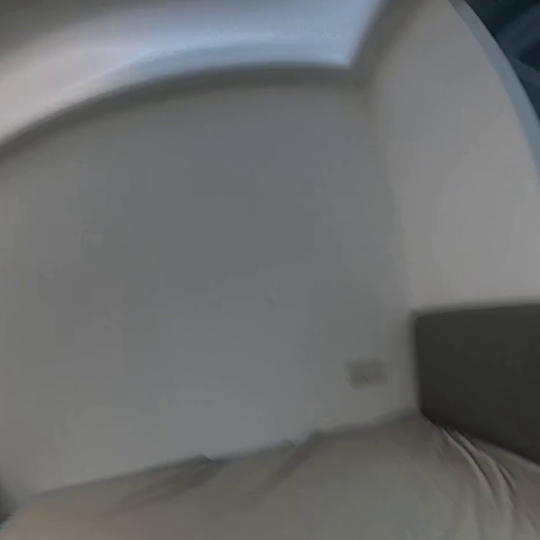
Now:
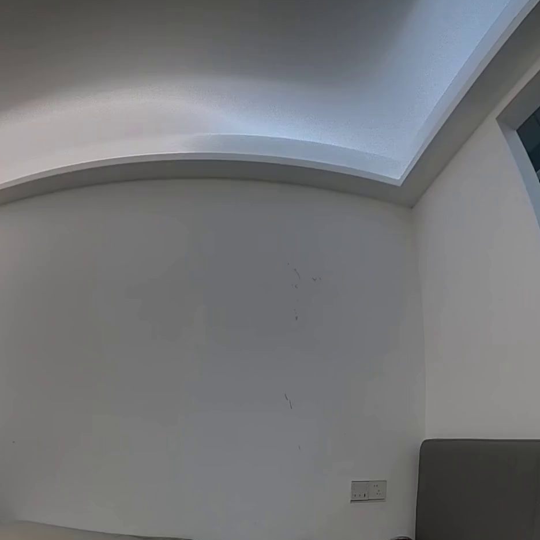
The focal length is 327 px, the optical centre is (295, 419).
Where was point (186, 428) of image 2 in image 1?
[171, 350]
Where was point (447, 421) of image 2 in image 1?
[434, 293]
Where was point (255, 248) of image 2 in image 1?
[201, 154]
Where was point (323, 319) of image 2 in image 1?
[288, 210]
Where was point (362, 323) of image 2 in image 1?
[329, 207]
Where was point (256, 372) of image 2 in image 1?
[229, 277]
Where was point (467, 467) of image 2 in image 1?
[461, 337]
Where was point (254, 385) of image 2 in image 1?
[230, 290]
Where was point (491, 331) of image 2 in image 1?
[467, 197]
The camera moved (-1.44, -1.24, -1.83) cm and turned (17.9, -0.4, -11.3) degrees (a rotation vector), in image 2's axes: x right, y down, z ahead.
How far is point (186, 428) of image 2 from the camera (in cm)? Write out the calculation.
Match in image 1: (171, 350)
Lens distortion: too large to triangulate
Depth ≈ 137.4 cm
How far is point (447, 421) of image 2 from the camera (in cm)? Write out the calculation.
Match in image 1: (434, 293)
Lens distortion: too large to triangulate
Depth ≈ 136.2 cm
